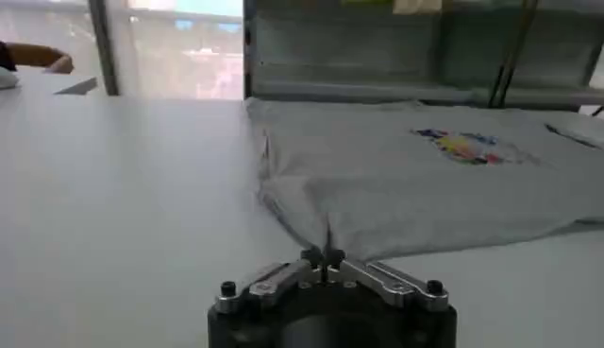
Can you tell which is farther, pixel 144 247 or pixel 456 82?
pixel 456 82

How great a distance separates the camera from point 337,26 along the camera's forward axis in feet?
4.721

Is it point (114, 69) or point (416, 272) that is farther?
point (114, 69)

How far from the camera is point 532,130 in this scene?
22.88 inches

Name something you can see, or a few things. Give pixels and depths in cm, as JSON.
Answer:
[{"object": "cloth", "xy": [425, 180], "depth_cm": 35.2}]

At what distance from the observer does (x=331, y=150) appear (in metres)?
0.413

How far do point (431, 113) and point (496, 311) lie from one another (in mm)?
516

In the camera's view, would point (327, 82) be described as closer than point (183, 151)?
No

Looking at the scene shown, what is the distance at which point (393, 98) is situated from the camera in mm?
1263

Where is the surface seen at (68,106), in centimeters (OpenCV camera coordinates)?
(-38.5, -11.7, 50.6)

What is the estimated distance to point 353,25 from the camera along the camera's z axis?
1.448 metres

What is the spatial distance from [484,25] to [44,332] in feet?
5.102

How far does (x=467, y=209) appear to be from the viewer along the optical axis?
0.301 meters

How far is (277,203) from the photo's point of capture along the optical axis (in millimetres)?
285

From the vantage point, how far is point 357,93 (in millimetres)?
1201

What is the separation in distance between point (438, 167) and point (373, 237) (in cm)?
19.1

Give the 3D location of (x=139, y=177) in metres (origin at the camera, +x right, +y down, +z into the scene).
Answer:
(-0.167, -0.001, 0.315)

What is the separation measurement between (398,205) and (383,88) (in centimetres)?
101.3
